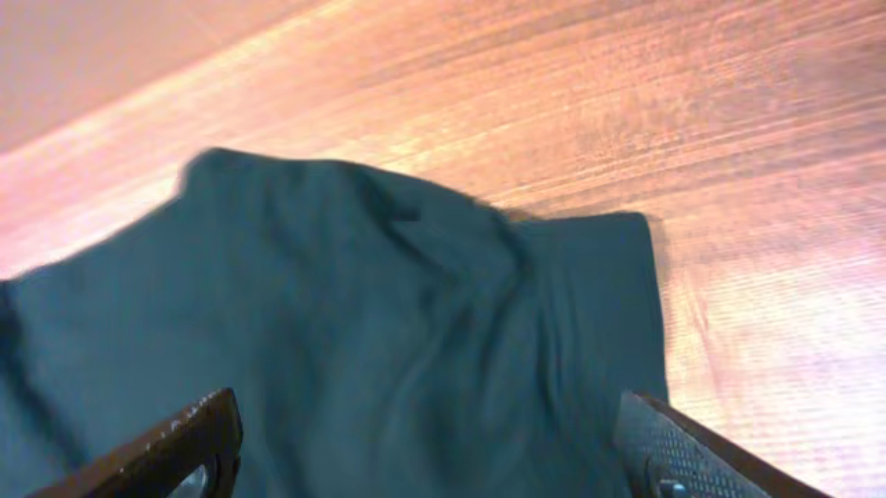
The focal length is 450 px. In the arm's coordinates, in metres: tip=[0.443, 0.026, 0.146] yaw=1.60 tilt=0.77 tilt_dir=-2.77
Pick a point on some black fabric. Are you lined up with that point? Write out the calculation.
Black fabric: pixel (425, 334)
Where the gripper would land if lowered straight down: (529, 392)
Gap right in the image: about -0.060 m
Gap up in the image: about 0.032 m
Image right, in the arm's axes = (cos(yaw), sin(yaw)) = (cos(1.60), sin(1.60)) = (-0.029, 1.000)
Image up, in the arm's axes = (-sin(yaw), cos(yaw)) = (-1.000, -0.029)
Move = gap right * image right + gap up * image up = -0.060 * (-0.029, 1.000) + 0.032 * (-1.000, -0.029) = (-0.030, -0.061) m
Target = tip + move = (0.443, 0.026) + (-0.030, -0.061) = (0.413, -0.035) m
Distance to move = sqrt((-0.030)^2 + (-0.061)^2) = 0.068 m
Lined up (within 0.02 m)? 0.068 >= 0.02, so no
